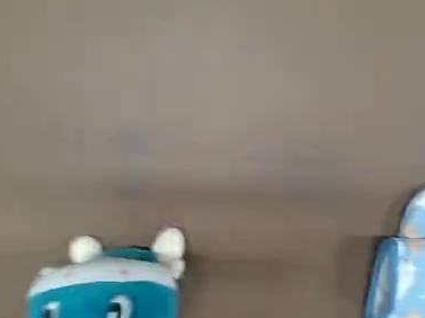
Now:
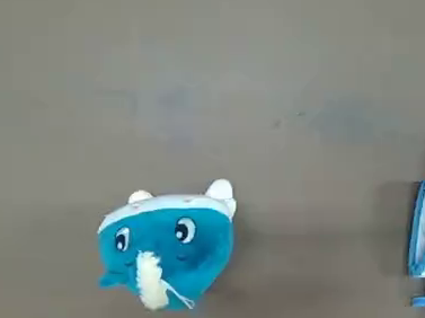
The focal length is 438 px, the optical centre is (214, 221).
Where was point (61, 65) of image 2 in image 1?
out of view
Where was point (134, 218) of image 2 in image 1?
[64, 290]
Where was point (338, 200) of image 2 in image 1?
[296, 252]
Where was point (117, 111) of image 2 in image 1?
[61, 148]
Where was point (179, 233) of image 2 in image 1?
[112, 314]
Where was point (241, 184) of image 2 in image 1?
[196, 229]
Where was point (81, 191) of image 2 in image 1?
[20, 232]
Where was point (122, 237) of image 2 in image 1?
[48, 313]
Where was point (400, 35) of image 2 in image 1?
[369, 84]
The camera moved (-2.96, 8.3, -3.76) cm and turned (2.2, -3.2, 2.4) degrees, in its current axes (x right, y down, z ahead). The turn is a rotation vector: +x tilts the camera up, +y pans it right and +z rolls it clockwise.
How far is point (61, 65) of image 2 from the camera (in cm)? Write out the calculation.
Same point in image 1: out of view, so can't triangulate
Depth ~ 55.0 cm
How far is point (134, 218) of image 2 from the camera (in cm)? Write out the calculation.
Same point in image 1: (64, 290)
Lens distortion: small
Without the rotation = (64, 290) rotated by (-2.2, 3.2, -2.4) degrees = (93, 312)
Shift in y = 312 - 218 = 94 px
Pixels from centre = 312 - 221 = 91 px
Depth = (focal length * move down - pixels from centre * move ahead) / shift = (438 * 8.3 - 91 * (-3.76)) / 94 = (3635.4 - (-342.16)) / 94 = 3977.56 / 94 = 42.3 cm
